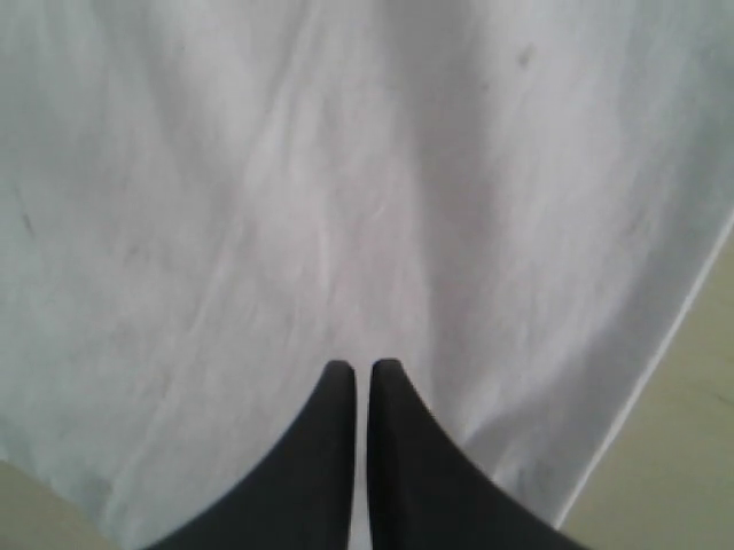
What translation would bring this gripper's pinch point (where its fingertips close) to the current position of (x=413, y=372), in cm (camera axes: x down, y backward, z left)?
(0.2, -3.9, -1.4)

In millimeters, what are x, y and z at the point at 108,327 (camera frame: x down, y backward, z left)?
(24, -179, 81)

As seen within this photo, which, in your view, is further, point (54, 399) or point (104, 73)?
point (54, 399)

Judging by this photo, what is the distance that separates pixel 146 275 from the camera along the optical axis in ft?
0.564

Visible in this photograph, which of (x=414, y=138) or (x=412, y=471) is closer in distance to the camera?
(x=412, y=471)

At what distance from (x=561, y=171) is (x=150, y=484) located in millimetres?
161

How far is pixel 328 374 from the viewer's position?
0.109 metres

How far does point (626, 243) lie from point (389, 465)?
9.1cm

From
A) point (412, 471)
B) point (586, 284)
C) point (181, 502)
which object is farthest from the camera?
point (181, 502)

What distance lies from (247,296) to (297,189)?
3.6cm

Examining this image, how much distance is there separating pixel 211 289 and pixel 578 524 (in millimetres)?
123

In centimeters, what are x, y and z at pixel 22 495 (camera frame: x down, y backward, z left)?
(8.7, -20.3, 12.2)

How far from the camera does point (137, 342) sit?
0.178m

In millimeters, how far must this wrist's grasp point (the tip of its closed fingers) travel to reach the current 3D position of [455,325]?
43

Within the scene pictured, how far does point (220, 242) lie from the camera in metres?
0.164

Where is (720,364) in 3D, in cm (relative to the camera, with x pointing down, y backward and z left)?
(2.8, -14.0, -8.7)

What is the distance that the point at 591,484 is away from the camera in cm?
15.4

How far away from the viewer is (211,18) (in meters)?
0.149

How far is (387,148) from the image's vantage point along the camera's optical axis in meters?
0.147

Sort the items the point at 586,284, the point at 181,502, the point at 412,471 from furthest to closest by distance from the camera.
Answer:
the point at 181,502, the point at 586,284, the point at 412,471

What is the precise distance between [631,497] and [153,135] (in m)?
0.164

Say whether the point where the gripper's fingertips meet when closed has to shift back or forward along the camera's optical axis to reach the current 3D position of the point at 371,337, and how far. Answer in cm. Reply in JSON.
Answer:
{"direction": "forward", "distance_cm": 3.9}

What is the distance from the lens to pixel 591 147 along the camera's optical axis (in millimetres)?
136

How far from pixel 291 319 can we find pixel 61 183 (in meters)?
0.081

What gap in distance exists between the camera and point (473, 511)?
6.7 cm

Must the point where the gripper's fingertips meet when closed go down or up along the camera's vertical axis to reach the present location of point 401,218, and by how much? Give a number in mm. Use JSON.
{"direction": "up", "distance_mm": 41}

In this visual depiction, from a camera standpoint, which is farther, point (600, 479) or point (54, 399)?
point (54, 399)
